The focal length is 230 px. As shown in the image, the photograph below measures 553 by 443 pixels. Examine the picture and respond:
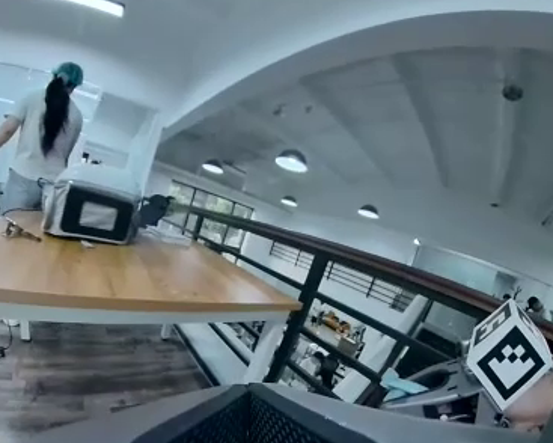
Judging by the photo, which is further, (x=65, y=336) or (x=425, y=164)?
(x=425, y=164)

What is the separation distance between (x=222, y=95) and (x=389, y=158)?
4.242m

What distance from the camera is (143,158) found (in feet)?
10.510

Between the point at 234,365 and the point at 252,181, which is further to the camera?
the point at 252,181

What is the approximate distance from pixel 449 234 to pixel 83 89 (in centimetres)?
760.1

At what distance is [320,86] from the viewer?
3688 mm

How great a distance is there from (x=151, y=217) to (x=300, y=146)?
4.620m

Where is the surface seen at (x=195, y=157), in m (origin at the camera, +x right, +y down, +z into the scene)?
(-2.252, -1.876, 6.268)

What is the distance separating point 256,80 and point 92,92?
2633 millimetres

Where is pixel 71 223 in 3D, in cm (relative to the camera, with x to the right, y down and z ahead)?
(-63.3, -2.2, 55.7)

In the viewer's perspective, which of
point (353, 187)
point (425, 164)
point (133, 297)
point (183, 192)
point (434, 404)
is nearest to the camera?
point (434, 404)

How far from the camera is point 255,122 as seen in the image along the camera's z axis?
522.8 centimetres

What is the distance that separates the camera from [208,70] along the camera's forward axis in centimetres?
272.6

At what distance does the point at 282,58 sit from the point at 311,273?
148.1 centimetres

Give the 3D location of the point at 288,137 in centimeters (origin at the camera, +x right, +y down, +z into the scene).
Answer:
(30.7, -202.1, 553.9)

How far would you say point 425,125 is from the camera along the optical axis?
142.19 inches

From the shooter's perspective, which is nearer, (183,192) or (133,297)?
(133,297)

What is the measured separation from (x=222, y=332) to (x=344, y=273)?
5.865 metres

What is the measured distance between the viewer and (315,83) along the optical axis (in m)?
3.643

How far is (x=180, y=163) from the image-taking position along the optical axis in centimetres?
607.0

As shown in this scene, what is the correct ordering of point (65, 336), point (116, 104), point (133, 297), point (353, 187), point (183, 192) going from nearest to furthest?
1. point (133, 297)
2. point (65, 336)
3. point (116, 104)
4. point (183, 192)
5. point (353, 187)

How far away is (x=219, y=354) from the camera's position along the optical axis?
1286 mm

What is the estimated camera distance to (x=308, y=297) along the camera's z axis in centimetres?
97.9
